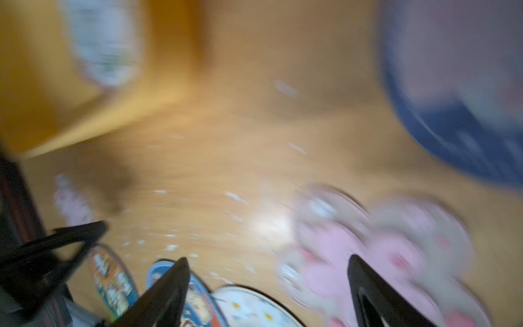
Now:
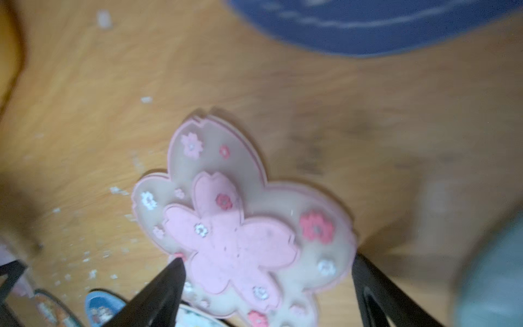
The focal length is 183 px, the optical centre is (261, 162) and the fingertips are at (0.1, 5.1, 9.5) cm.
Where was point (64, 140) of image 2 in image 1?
[201, 147]
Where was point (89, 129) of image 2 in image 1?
[230, 148]
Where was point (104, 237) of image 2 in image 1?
[200, 224]
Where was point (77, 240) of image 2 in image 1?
[170, 218]
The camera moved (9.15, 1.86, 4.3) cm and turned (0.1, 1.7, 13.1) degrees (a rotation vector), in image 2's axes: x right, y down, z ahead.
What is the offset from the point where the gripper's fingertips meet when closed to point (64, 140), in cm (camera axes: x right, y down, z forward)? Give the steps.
In image 1: (201, 147)
Lens distortion: small
With the camera's turn undone = (201, 147) rotated by (-0.1, -1.7, -13.1) degrees = (193, 162)
Disparity in x = 193 - 64 = 129 px
Pixels from centre = 193 - 261 = -68 px
Depth = (focal length × move right - pixels from centre × move ahead) / disparity = (183 × 9.15 - (-68) × 4.3) / 129 = (1674.45 - (-292.4)) / 129 = 1966.85 / 129 = 15.2 cm
Right of the camera = (x - centre x) × depth / focal length = (64 - 261) × 15.2 / 183 = -16.4 cm
Down from the camera = (y - centre y) × depth / focal length = (140 - 162) × 15.2 / 183 = -1.8 cm
Offset = (right, down, depth) - fingertips = (-16.4, -1.8, 15.2) - (0.1, 5.1, 9.5) = (-16.5, -6.9, 5.7) cm
Between the fingers? no
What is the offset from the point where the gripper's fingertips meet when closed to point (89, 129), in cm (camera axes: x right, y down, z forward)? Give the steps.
In image 1: (230, 148)
Lens distortion: small
With the camera's turn undone = (230, 148) rotated by (-0.1, -1.7, -13.1) degrees = (222, 156)
Disparity in x = 222 - 89 = 133 px
Pixels from centre = 222 - 261 = -39 px
Depth = (focal length × move right - pixels from centre × move ahead) / disparity = (183 × 9.15 - (-39) × 4.3) / 133 = (1674.45 - (-167.7)) / 133 = 1842.15 / 133 = 13.9 cm
Right of the camera = (x - centre x) × depth / focal length = (89 - 261) × 13.9 / 183 = -13.1 cm
Down from the camera = (y - centre y) × depth / focal length = (129 - 162) × 13.9 / 183 = -2.5 cm
Offset = (right, down, depth) - fingertips = (-13.1, -2.5, 13.9) - (0.1, 5.1, 9.5) = (-13.2, -7.6, 4.4) cm
Between the fingers? no
